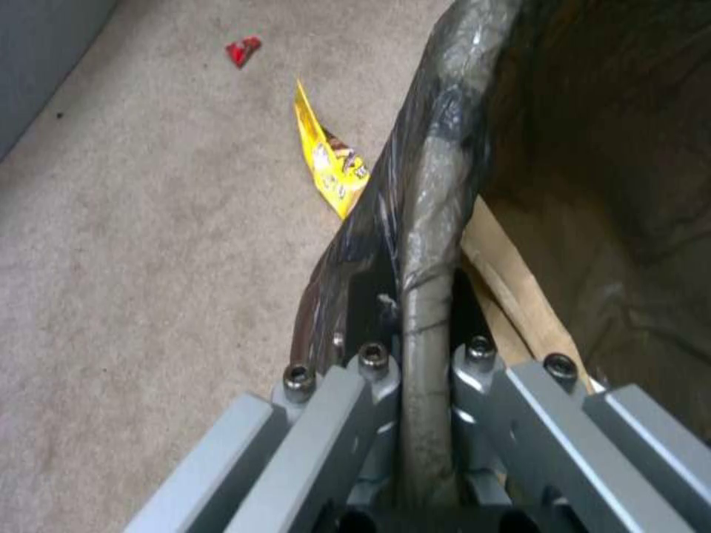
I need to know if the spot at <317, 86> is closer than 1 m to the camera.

yep

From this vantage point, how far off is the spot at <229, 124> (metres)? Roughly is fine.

0.59 m

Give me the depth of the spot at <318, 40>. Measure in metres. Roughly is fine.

0.71 m

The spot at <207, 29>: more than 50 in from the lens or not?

nope

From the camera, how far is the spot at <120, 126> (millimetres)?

581 mm

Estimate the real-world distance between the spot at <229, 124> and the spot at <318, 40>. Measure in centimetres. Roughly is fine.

24 cm

